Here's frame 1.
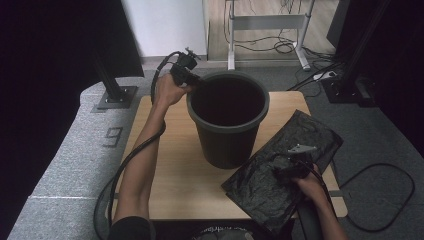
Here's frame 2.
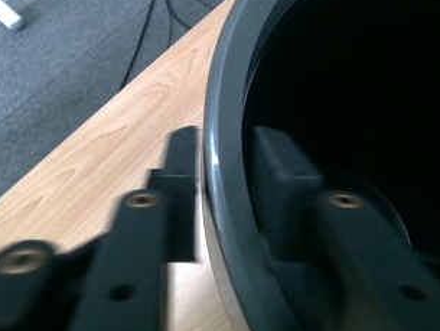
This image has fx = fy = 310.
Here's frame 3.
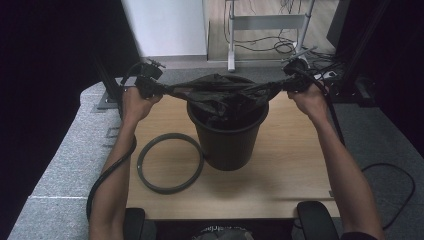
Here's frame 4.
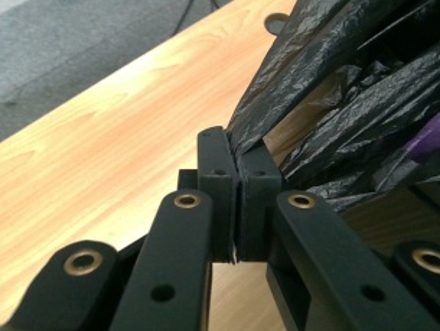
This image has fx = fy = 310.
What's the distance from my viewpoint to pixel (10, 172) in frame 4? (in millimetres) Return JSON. {"estimate_mm": 382}
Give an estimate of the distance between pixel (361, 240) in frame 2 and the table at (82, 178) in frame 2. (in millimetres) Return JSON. {"estimate_mm": 376}
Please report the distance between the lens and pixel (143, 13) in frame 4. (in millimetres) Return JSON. {"estimate_mm": 1329}
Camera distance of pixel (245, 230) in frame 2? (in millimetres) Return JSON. {"estimate_mm": 87}
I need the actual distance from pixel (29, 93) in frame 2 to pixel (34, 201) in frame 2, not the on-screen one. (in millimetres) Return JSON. {"estimate_mm": 986}
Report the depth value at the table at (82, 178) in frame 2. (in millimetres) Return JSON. {"estimate_mm": 382}
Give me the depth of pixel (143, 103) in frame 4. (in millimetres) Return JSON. {"estimate_mm": 428}
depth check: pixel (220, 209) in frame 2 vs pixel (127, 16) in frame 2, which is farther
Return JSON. {"estimate": "pixel (127, 16) in frame 2"}
